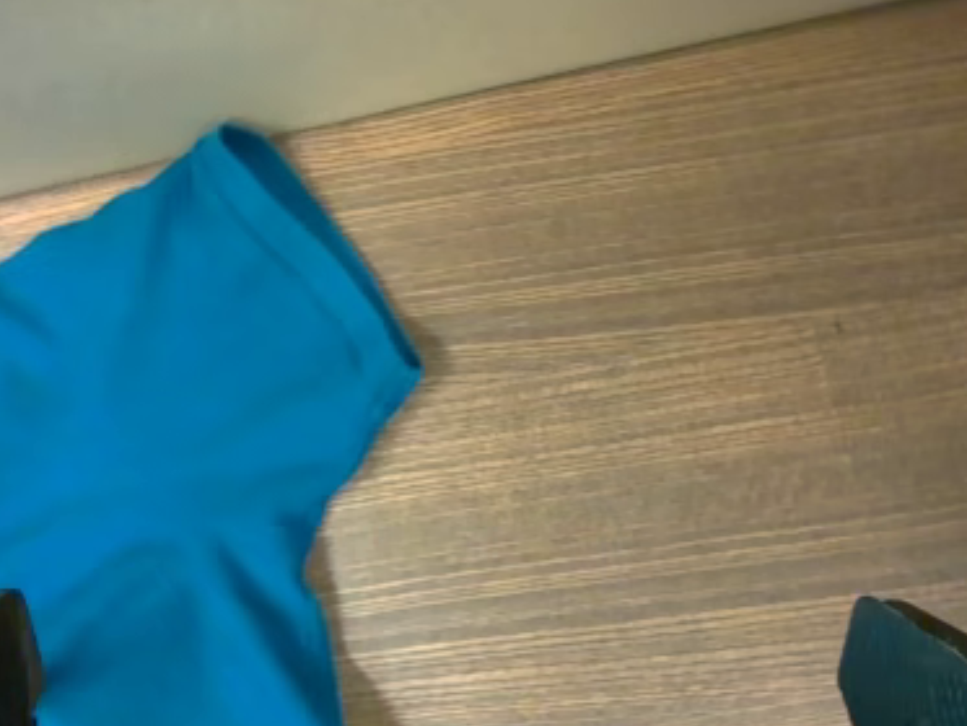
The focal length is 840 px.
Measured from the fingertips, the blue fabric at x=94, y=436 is 326 mm away.
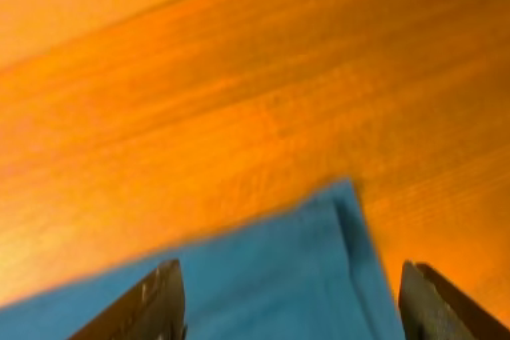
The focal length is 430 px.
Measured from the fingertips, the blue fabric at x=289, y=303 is 209 mm away.
